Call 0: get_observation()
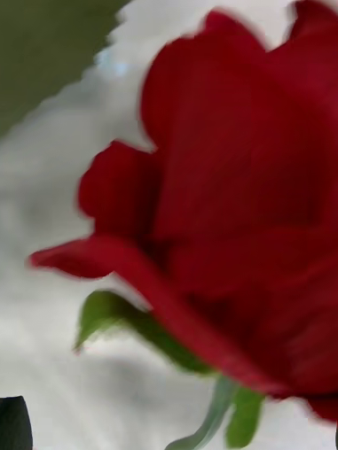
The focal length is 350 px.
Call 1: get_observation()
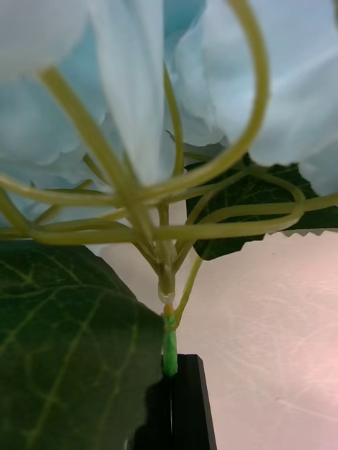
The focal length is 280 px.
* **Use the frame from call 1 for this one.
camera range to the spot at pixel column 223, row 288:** 0.112 meters.
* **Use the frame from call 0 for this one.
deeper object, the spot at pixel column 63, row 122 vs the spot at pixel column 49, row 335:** The spot at pixel column 49, row 335.
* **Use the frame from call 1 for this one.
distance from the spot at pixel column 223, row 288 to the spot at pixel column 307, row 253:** 0.036 meters.
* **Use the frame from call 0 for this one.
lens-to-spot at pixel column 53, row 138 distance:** 0.100 meters.
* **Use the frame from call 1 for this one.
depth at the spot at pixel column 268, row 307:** 0.115 meters.
